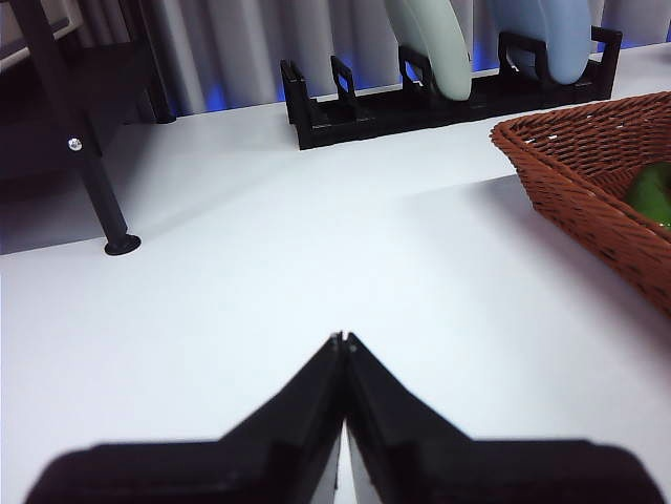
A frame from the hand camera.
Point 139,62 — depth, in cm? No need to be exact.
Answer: Roughly 55 cm.
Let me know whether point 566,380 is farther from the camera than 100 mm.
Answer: yes
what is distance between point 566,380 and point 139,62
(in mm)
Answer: Looks like 546 mm.
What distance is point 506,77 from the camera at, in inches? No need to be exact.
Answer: Around 26 in.
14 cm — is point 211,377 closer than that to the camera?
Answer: no
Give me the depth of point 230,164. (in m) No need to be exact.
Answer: The depth is 0.53 m.
